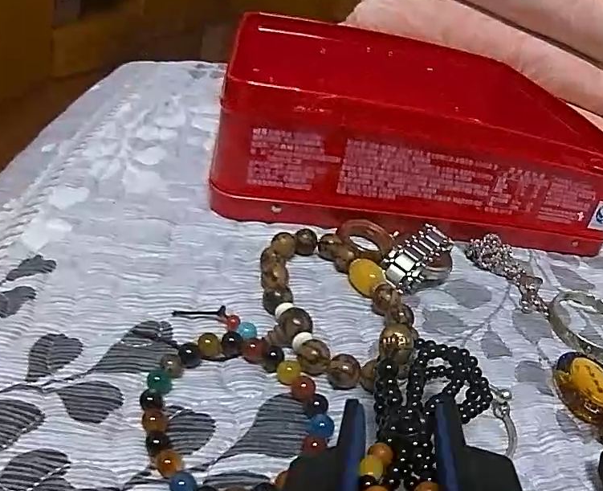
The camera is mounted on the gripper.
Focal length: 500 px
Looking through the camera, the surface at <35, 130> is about 135.9 cm away.
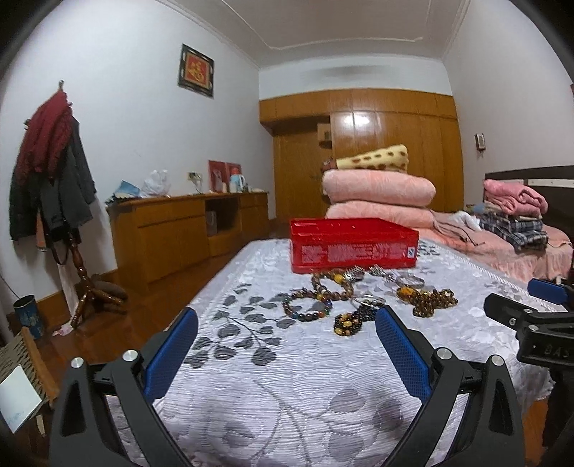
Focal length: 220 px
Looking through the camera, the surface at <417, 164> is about 291.1 cm away.
